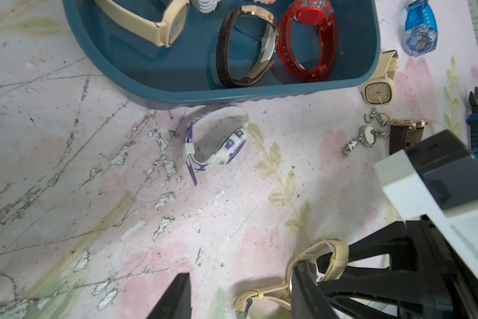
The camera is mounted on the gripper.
Input: To push the purple-and-white watch at pixel (224, 154) toward the small chained watch at pixel (368, 133), should I put my hand on the right or left side of the purple-and-white watch at pixel (224, 154), as seen from the camera?
Output: left
Input: Answer false or true: in the wrist camera view, the gripper is to the right of the small chained watch at pixel (368, 133).
Output: false
Input: Ranking the objects by how close they appear to the image's bottom edge, closest first, does the square cream watch at pixel (377, 90) rank above the purple-and-white watch at pixel (224, 154)?
Output: no
Input: Would pulling the brown-strap watch at pixel (247, 10) toward the square cream watch at pixel (377, 90) mean dragging it to the left in the image?
Output: no
Input: Would the lens need a shorter focus distance for the brown-strap watch at pixel (247, 10) than for the small chained watch at pixel (368, 133)?
Output: yes
Input: Which side of the square cream watch at pixel (377, 90) is the purple-and-white watch at pixel (224, 154) not on, right or left?
Output: right
